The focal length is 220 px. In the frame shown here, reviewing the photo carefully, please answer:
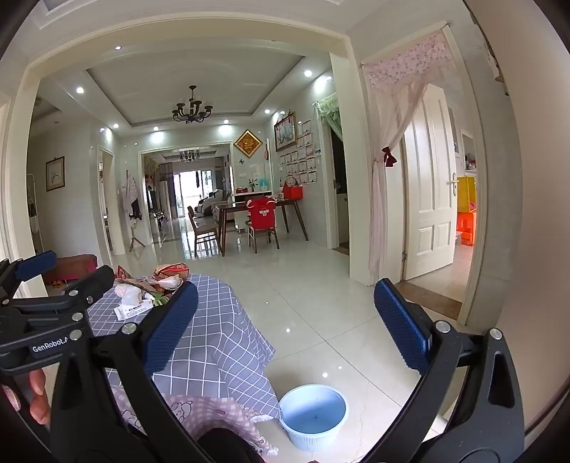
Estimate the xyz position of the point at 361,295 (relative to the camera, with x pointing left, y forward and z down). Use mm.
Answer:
(-653, 1779, 665)

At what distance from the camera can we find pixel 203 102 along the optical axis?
2.740 metres

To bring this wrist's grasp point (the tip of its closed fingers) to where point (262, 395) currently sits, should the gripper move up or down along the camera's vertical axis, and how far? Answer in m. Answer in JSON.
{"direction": "down", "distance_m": 0.460}

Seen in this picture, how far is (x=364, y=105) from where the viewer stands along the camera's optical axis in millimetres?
1636

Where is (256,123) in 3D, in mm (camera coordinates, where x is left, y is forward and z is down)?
(704, 4803, -2254)

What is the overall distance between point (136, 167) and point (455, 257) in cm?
586.2

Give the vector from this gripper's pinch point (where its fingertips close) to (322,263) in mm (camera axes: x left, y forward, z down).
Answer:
(-438, 2514, 493)

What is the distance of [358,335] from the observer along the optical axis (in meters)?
1.257

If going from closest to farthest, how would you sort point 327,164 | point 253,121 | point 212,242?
point 327,164
point 212,242
point 253,121

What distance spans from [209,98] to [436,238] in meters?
3.994

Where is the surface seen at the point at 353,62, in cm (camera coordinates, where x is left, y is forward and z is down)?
(-60.6, 154.3, -142.0)

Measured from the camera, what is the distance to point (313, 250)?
10.343 ft

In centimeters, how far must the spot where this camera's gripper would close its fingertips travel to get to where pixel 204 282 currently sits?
62.7

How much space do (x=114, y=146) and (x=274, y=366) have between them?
15.602 ft

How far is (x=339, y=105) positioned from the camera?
6.114 ft

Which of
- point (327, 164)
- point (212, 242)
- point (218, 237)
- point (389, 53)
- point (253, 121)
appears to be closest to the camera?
point (389, 53)

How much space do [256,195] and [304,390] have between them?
14.158ft

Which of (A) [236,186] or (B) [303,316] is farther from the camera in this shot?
(A) [236,186]

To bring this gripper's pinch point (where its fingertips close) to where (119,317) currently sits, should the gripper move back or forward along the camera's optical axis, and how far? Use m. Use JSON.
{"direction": "forward", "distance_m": 0.264}

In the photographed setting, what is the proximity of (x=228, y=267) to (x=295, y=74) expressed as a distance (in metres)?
2.789

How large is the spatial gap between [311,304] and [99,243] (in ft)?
10.493

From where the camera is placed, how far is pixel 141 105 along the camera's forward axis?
110.26 inches

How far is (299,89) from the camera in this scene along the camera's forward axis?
3131 mm

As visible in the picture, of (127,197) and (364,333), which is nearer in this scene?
(364,333)

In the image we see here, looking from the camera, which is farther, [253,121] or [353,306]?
[253,121]

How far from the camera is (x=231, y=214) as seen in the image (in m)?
5.344

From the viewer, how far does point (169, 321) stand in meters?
0.079
